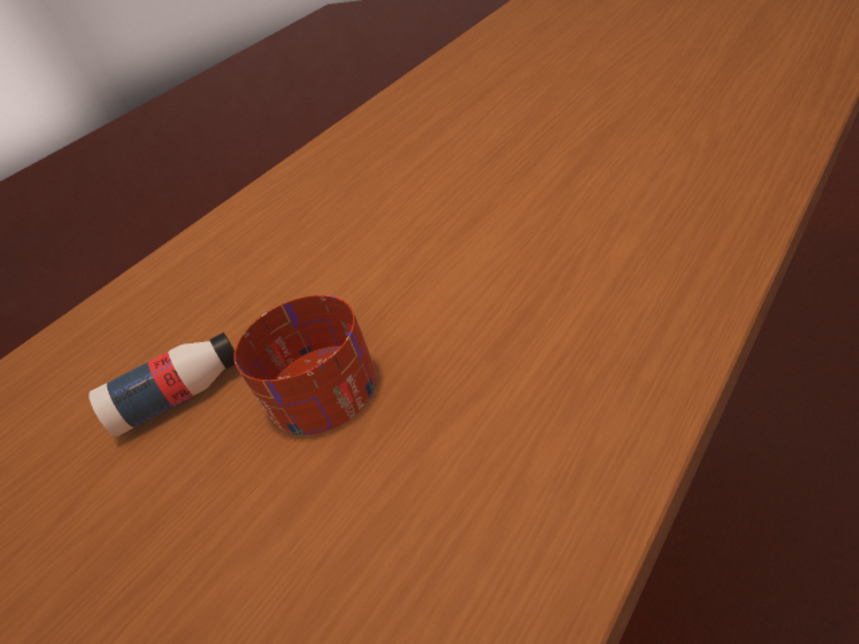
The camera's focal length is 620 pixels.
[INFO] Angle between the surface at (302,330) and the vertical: 2 degrees
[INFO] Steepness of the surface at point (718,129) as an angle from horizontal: 0 degrees
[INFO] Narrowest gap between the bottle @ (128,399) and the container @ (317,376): 4.0 centimeters
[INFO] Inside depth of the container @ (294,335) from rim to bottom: 5.4 centimeters
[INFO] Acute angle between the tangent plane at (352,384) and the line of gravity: 2 degrees
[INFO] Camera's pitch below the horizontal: 38 degrees
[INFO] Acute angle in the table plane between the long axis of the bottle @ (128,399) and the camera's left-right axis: 29 degrees
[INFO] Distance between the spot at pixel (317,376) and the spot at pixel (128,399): 18.0 centimeters
